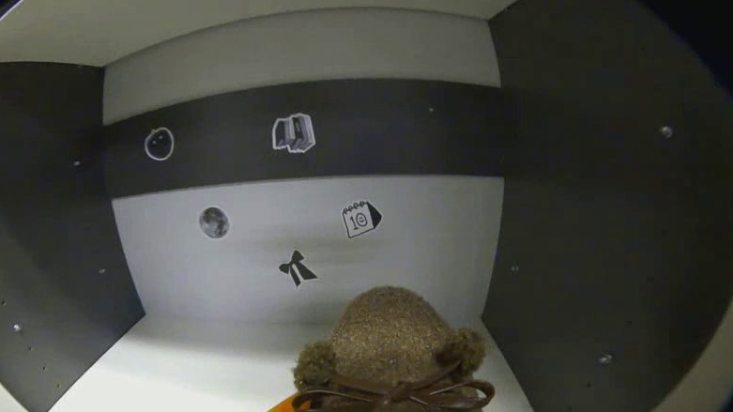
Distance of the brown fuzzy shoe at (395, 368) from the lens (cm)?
10.6cm

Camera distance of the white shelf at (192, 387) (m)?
0.215m

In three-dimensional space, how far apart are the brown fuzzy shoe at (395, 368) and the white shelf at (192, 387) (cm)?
25.4cm

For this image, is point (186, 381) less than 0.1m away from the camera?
no

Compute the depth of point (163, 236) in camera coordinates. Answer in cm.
32.4cm

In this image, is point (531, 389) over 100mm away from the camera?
yes

